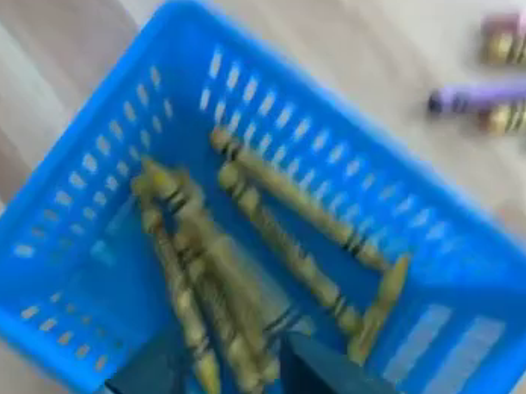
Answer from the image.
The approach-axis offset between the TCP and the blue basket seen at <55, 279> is 7.6cm.
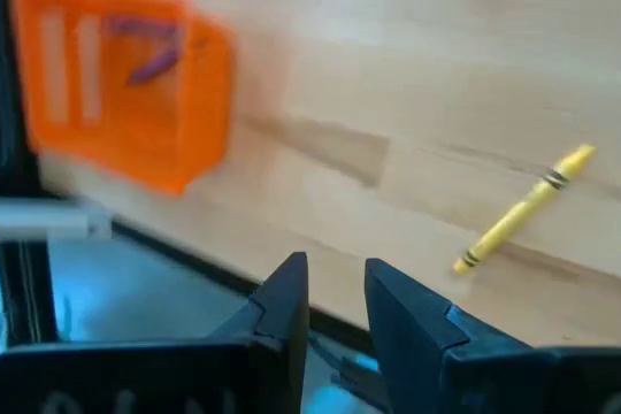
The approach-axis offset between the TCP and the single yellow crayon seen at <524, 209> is 9.0cm.
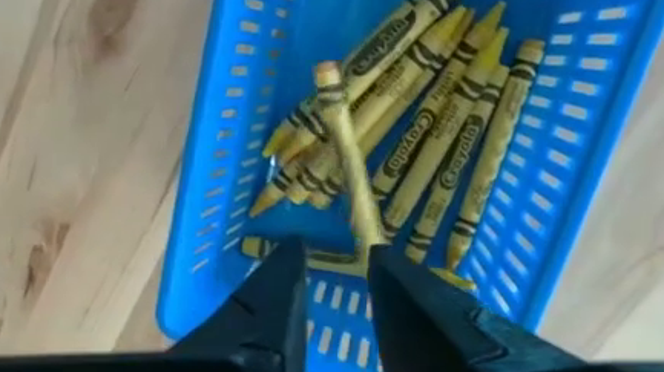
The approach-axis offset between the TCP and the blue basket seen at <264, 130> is 9.3cm.
